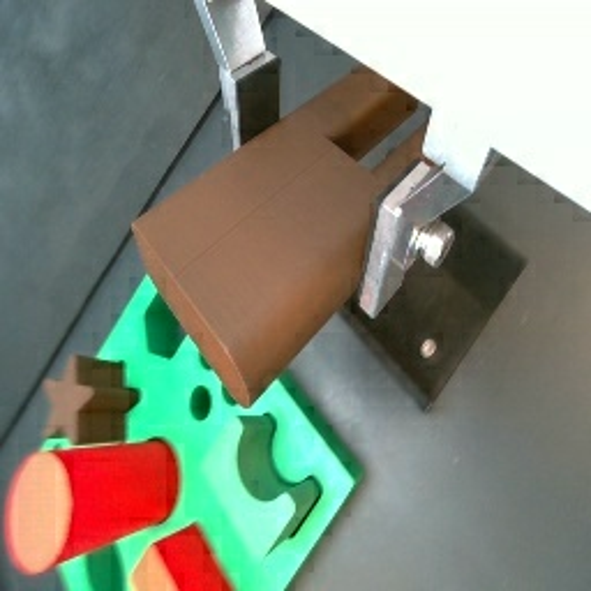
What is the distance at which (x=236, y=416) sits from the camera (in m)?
0.232

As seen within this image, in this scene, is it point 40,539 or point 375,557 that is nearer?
point 40,539

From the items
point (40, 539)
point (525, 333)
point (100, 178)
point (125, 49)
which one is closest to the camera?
point (40, 539)

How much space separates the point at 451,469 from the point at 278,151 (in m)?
0.226

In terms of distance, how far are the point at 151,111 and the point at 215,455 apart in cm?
29.7

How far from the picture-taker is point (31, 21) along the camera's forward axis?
0.342 m

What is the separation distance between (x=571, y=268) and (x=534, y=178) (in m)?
0.060

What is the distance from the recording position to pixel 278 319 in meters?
0.119

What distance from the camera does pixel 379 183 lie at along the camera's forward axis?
0.147 m

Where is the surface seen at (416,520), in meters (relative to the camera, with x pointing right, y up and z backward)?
(0.098, -0.128, -0.275)

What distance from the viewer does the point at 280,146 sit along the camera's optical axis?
15.8 cm

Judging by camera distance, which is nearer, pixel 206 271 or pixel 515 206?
pixel 206 271

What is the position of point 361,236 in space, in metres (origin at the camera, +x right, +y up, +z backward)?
(0.027, 0.017, -0.136)

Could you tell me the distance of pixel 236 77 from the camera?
145 mm

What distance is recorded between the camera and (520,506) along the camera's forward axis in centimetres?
25.4

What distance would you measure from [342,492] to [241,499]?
0.073m

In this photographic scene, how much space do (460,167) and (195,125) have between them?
36.3 cm

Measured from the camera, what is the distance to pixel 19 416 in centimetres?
43.9

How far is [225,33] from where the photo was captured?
140 mm

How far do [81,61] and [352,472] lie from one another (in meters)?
0.388

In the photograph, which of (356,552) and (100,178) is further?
(100,178)

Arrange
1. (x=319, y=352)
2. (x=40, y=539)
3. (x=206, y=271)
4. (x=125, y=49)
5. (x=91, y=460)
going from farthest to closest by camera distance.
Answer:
1. (x=125, y=49)
2. (x=319, y=352)
3. (x=91, y=460)
4. (x=40, y=539)
5. (x=206, y=271)

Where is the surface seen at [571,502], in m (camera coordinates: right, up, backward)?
(0.193, -0.105, -0.245)
